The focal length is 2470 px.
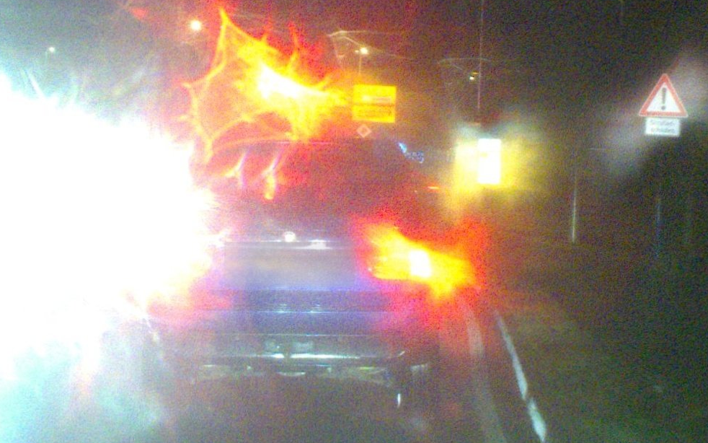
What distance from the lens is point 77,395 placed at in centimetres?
1644

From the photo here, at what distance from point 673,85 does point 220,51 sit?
29.5m

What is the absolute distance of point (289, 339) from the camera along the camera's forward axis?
13.8m

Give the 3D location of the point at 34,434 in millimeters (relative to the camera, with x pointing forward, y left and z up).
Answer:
(13960, 1811, -1203)

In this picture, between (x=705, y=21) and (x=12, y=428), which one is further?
(x=705, y=21)

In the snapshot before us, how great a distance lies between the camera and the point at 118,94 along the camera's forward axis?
45.2 ft

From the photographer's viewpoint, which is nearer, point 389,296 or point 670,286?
point 389,296

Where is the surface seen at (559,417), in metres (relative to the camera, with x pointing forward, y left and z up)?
(13.97, -1.15, -1.09)

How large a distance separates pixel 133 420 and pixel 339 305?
4.43 ft

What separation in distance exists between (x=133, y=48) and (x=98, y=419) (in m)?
2.09

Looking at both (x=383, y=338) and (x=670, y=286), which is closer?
(x=383, y=338)

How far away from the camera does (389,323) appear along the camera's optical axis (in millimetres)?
13841

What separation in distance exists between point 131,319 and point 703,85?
2964 centimetres

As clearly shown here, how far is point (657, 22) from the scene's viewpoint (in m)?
42.5

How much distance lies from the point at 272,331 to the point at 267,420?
0.51 meters

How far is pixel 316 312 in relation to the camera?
13823 mm

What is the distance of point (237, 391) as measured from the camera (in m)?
13.9

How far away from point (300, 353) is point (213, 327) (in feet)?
1.67

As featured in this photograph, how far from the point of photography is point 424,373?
1384cm

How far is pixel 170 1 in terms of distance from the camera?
13.8 m

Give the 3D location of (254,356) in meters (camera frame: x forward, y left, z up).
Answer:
(13.81, 0.55, -0.75)
